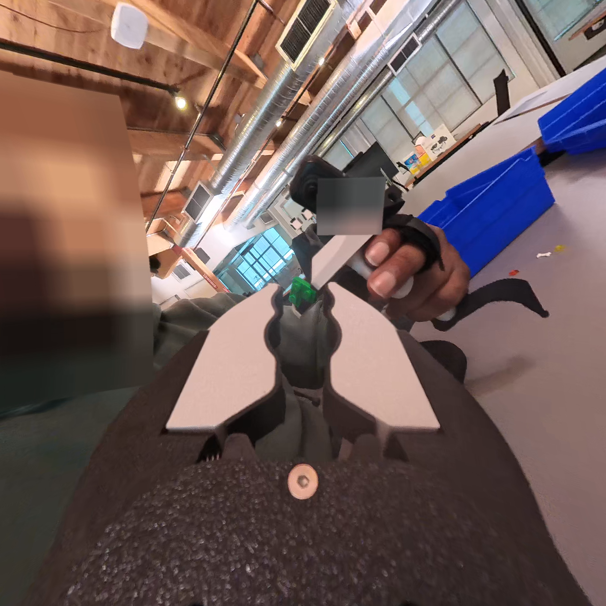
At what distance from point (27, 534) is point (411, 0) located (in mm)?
6592

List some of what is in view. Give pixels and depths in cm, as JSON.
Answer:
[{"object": "grey table", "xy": [541, 393], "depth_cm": 21.0}]

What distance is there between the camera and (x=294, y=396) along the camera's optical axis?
0.38 metres

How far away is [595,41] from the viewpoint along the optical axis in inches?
162.85

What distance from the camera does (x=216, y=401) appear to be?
6.9 centimetres

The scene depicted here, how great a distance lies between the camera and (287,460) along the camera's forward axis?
0.27 meters

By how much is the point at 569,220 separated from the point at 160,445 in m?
0.54

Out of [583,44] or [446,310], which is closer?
[446,310]

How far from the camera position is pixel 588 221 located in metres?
0.33

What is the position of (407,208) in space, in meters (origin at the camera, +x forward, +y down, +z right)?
(1.191, -0.441, 0.491)

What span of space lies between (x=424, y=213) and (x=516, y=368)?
1.509ft

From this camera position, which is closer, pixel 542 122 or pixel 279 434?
pixel 279 434

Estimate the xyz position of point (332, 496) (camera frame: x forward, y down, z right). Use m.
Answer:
(0.047, 0.036, 0.005)

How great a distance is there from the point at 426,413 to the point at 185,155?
4399mm

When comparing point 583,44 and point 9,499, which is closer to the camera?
point 9,499

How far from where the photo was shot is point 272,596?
0.04 meters

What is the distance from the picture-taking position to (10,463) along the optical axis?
19.7cm

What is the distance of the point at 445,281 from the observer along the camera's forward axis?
0.617 feet
